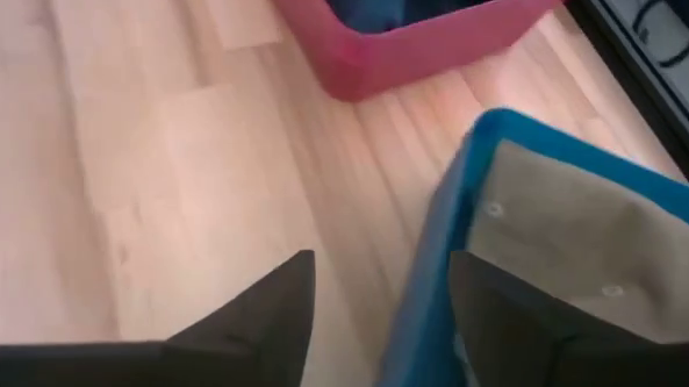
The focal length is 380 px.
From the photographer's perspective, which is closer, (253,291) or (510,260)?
(253,291)

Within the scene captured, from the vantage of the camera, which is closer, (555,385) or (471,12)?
(555,385)

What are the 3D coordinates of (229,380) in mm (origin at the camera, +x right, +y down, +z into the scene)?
(-14, 23, 47)

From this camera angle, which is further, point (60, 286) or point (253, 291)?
point (60, 286)

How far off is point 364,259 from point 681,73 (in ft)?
6.636

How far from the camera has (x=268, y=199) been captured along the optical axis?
0.221 metres

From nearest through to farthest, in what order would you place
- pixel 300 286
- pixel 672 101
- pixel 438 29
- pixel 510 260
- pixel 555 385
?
pixel 555 385
pixel 300 286
pixel 510 260
pixel 438 29
pixel 672 101

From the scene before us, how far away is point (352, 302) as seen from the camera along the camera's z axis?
206mm

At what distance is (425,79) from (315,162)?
10.7 cm

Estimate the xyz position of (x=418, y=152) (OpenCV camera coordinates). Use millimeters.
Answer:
(50, -27, 250)

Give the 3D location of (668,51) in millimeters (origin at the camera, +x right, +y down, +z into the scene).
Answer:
(1388, -607, 1583)

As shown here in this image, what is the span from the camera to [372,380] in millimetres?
192

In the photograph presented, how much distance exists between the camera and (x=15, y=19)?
0.240 meters

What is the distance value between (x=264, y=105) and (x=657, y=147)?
300mm

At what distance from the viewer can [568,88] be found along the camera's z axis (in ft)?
0.969

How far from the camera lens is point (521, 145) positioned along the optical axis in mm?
187

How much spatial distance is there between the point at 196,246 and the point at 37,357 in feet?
0.587

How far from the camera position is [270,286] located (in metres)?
0.078

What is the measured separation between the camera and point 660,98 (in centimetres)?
28.4

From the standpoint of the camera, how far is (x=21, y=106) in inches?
8.63

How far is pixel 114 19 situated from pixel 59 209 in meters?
0.134

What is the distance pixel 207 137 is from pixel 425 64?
14.6cm

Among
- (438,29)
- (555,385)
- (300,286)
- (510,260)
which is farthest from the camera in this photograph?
(438,29)
